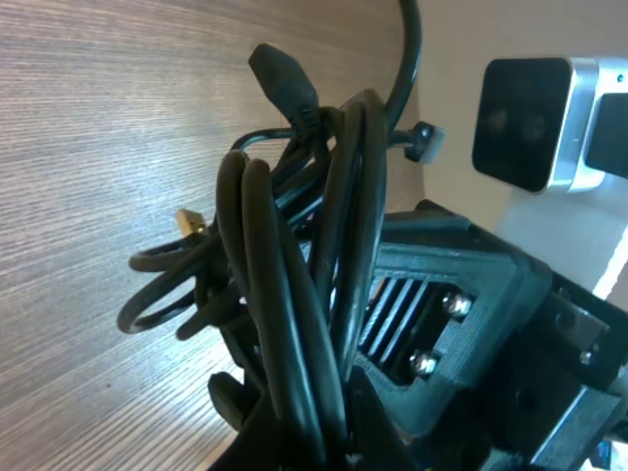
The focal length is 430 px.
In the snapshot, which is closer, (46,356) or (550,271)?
(550,271)

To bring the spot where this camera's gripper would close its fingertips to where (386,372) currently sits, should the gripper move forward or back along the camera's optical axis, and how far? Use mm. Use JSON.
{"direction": "forward", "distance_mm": 31}

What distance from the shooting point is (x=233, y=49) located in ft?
1.266

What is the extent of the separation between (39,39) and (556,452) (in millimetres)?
316

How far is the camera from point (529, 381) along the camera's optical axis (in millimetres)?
119

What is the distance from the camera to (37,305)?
0.253 metres

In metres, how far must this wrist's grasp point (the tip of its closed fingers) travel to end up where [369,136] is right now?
0.058

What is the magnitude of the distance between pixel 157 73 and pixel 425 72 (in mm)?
623

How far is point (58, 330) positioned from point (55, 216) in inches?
2.77

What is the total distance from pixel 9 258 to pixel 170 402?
16.6 centimetres

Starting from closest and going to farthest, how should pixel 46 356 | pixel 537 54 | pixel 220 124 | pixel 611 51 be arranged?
pixel 46 356 → pixel 220 124 → pixel 611 51 → pixel 537 54

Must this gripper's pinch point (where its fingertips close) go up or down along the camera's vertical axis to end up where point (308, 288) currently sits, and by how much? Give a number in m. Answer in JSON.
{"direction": "up", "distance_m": 0.025}

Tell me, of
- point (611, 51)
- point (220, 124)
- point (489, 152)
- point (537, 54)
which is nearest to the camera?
point (489, 152)

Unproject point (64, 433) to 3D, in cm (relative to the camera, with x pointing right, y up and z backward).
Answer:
(-15.8, -12.6, -26.9)

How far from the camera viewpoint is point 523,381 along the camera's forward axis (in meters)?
0.121

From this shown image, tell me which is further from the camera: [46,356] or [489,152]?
[46,356]

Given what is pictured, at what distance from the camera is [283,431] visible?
0.211ft

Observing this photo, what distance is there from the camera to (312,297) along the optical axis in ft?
0.247

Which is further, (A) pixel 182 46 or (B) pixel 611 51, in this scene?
(B) pixel 611 51

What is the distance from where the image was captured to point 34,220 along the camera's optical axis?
0.821ft

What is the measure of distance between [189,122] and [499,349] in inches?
11.74

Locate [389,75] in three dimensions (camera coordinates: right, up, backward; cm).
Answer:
(12.4, 26.4, -69.4)

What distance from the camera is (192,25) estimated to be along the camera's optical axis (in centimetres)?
34.5

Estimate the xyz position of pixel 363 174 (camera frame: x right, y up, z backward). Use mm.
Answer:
(11, 14, -94)

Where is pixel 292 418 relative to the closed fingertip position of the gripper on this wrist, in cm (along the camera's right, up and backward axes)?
(-0.4, 0.5, 2.8)

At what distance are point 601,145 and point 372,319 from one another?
3.39 inches

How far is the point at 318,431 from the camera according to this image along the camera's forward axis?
6.9 centimetres
